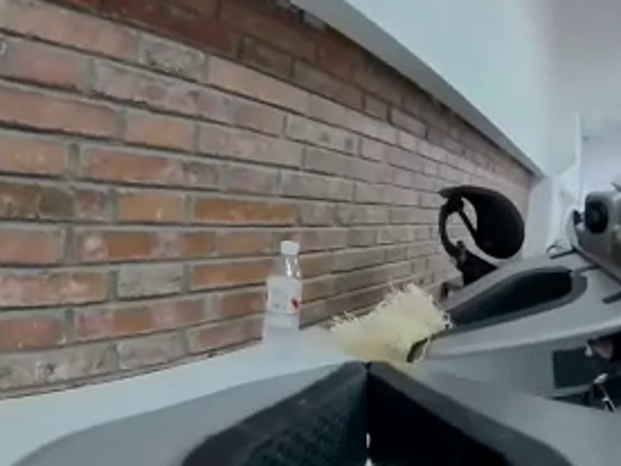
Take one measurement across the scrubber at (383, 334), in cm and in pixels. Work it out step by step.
True span ≈ 4.8 cm
Edges: (349, 353), (439, 306)
Span in the image = √((439 − 349)² + (353 − 306)²) = 102 px
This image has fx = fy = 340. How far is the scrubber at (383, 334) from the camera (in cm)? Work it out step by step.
Distance = focal length × true span / span in the image = 340 × 4.8 / 102 = 16.0 cm
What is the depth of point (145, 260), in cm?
47.4
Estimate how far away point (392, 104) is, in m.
0.970
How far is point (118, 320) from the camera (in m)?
0.441
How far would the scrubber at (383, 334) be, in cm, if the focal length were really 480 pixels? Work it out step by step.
Distance = focal length × true span / span in the image = 480 × 4.8 / 102 = 22.6 cm
